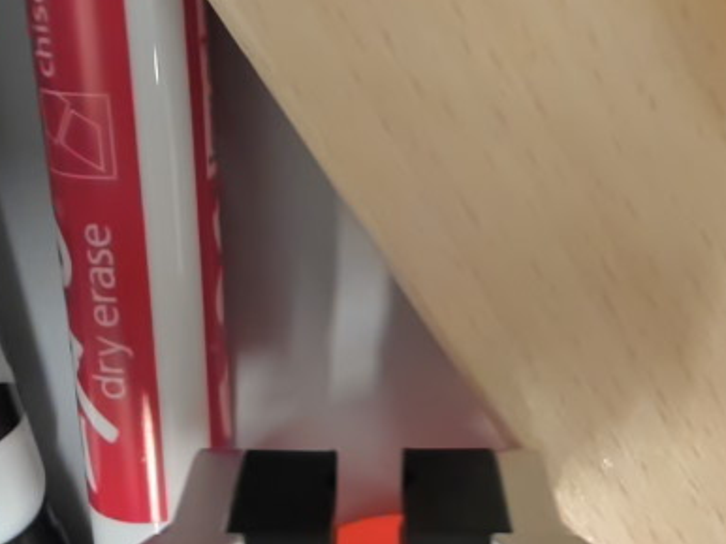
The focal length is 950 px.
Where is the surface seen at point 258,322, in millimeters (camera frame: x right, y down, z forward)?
(-13, 6, 122)

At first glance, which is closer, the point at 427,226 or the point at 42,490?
the point at 427,226

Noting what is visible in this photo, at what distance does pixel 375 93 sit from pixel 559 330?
31 millimetres

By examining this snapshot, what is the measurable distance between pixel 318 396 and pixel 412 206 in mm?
41

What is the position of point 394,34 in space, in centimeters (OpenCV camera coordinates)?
(0.3, -2.2, 8.7)

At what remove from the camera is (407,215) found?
9.4cm

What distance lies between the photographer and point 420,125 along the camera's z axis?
90 mm

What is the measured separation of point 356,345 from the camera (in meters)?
0.123

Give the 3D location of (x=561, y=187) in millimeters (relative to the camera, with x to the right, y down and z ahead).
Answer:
(19, -8, 92)

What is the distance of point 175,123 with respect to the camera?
9.8 centimetres

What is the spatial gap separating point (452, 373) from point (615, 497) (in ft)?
0.091

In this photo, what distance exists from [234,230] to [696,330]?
0.055 m

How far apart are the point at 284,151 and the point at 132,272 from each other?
0.96 inches

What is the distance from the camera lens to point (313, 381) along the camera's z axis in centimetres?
12.5

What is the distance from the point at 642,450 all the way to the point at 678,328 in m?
0.015

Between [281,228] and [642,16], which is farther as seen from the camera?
[281,228]

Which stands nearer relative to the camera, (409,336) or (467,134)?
(467,134)

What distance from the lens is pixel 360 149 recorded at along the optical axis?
3.59 inches

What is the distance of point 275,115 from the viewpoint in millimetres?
113

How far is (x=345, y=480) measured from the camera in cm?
13.0

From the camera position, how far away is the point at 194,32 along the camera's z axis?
97 mm
